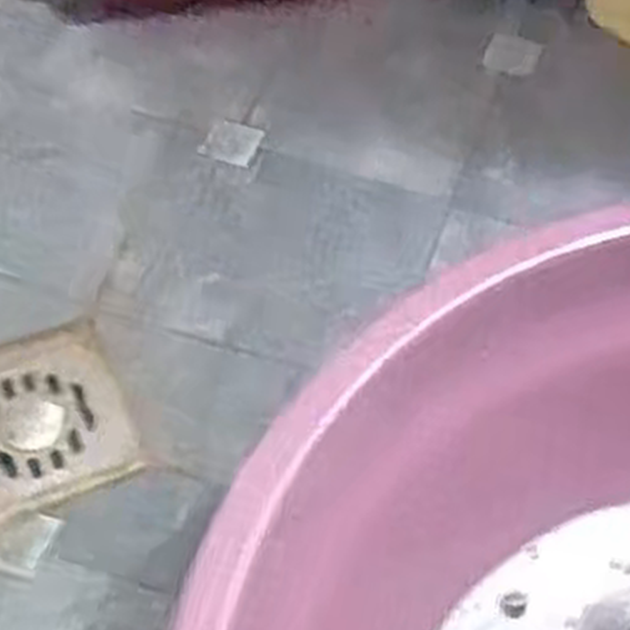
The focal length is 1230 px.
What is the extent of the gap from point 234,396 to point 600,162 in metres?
0.286

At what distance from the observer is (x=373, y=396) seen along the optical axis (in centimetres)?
51.3

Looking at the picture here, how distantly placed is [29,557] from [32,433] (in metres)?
0.074

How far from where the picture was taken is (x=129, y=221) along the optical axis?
73.4 centimetres

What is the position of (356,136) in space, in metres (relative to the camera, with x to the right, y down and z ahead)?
(0.026, -0.113, 0.774)

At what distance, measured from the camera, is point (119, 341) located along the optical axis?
2.279 ft

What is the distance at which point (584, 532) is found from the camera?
589mm

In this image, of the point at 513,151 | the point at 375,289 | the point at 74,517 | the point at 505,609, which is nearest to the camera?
the point at 505,609

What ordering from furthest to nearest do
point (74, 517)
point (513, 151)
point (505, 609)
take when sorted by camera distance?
point (513, 151) > point (74, 517) > point (505, 609)

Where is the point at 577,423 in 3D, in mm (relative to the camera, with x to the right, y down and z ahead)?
(121, 50, 572)

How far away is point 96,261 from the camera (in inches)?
28.25

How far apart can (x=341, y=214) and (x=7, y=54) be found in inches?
10.28

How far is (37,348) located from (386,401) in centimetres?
25.7

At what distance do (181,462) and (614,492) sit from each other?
0.721 feet

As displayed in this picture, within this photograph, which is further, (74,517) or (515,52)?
(515,52)

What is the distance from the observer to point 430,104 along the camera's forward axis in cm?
80.6

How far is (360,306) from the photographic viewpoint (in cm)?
69.5

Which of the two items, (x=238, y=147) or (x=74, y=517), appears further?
(x=238, y=147)

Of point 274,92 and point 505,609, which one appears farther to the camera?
point 274,92

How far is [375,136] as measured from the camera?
2.546 feet

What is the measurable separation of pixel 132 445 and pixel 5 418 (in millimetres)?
72

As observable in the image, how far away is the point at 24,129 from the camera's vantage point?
2.547ft

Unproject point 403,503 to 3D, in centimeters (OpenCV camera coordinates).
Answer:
(3.9, 8.3, 54.7)
